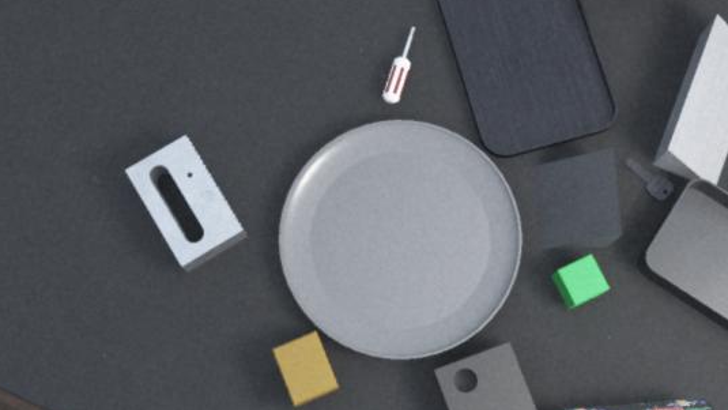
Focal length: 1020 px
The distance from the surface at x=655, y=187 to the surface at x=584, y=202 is 7.7 centimeters.
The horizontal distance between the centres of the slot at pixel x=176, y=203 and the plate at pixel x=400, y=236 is 19.0 centimeters.
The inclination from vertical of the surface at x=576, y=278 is 90 deg.
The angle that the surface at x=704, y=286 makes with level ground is 0 deg.
